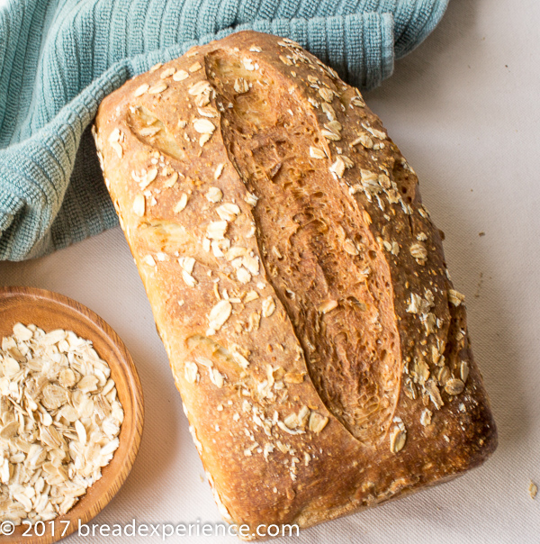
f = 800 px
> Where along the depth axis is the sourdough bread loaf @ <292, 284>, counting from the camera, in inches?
13.5 in
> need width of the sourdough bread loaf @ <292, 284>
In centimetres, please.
12.5 cm
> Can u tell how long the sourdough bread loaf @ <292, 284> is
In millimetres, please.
210 mm
